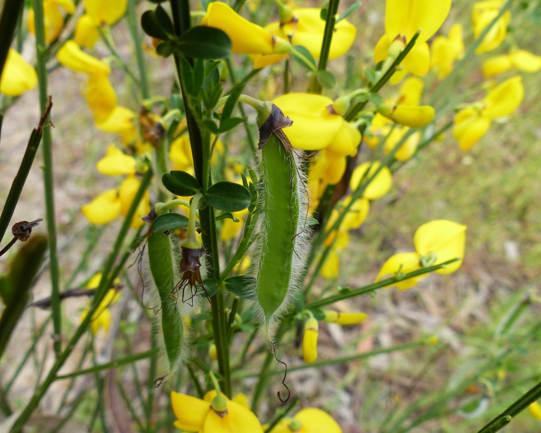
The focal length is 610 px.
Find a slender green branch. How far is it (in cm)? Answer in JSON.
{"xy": [93, 306], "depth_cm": 16.8}
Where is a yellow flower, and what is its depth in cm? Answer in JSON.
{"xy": [308, 36], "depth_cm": 15.2}
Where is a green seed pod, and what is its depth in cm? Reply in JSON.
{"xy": [280, 228], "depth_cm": 11.5}
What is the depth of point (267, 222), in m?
0.114
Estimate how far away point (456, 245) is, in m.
0.170
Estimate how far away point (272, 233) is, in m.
0.115
